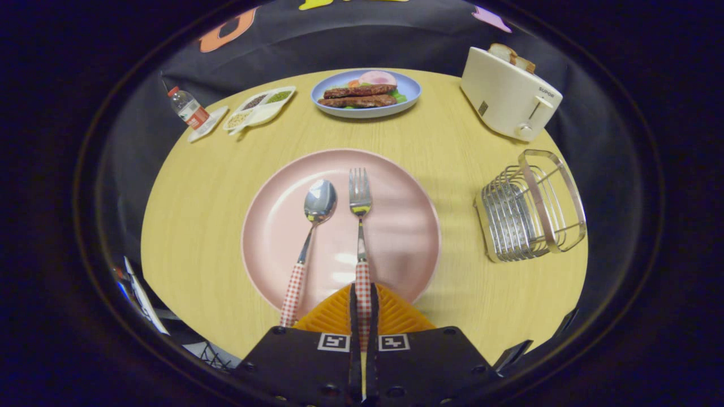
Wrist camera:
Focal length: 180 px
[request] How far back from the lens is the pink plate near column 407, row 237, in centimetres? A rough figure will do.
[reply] 17
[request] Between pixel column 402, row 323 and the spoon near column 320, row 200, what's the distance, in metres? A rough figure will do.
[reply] 0.15
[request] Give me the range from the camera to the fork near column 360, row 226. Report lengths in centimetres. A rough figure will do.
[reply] 17
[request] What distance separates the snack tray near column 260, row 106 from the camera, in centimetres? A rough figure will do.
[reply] 27
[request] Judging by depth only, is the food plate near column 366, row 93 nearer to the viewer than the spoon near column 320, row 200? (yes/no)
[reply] no
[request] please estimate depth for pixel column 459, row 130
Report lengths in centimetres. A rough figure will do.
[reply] 24
